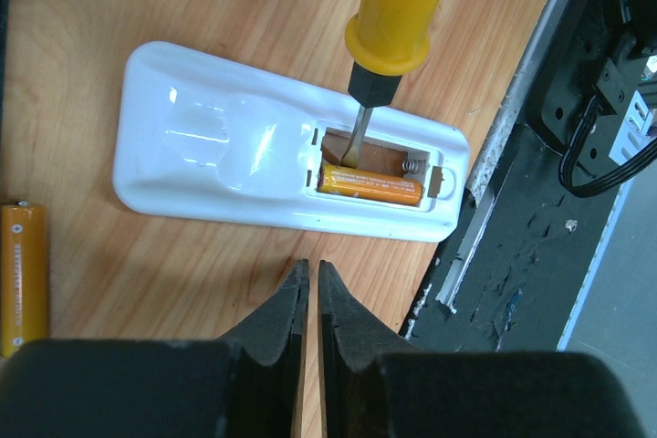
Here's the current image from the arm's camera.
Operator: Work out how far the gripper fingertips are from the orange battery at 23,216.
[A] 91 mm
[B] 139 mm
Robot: A
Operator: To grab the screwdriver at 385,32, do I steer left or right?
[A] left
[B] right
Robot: B
